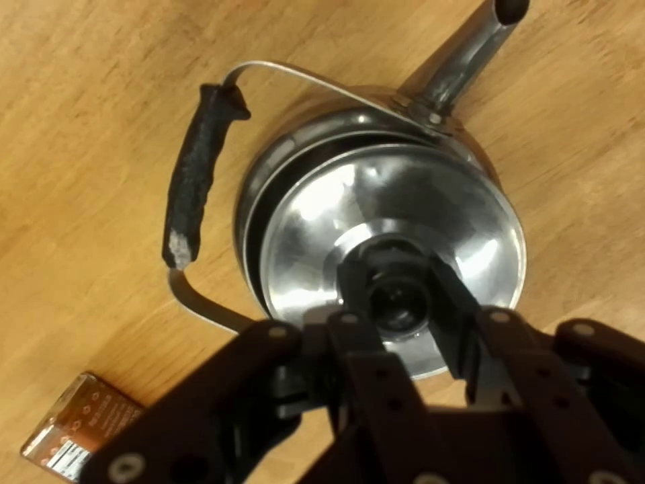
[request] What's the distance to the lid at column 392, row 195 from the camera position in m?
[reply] 0.16 m
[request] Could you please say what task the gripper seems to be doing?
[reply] Moving a kettle's lid
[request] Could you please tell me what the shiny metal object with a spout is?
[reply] A kettle
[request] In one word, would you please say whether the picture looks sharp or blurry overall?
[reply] Blurry
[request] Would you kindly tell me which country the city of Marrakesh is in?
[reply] Morocco
